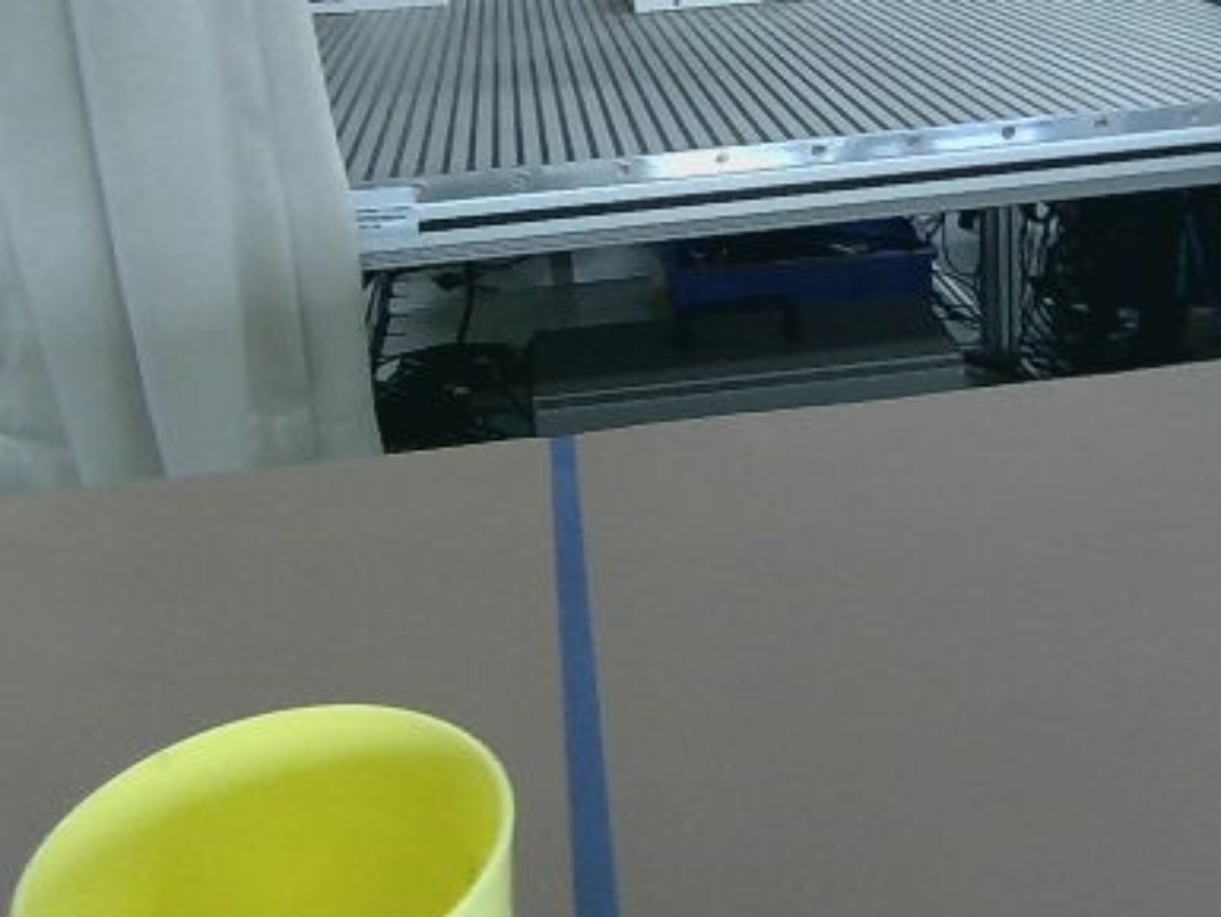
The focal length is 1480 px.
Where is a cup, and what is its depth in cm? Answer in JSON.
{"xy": [302, 858], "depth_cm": 27.2}
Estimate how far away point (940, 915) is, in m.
0.333
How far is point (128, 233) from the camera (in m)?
1.014
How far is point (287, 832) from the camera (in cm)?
27.1
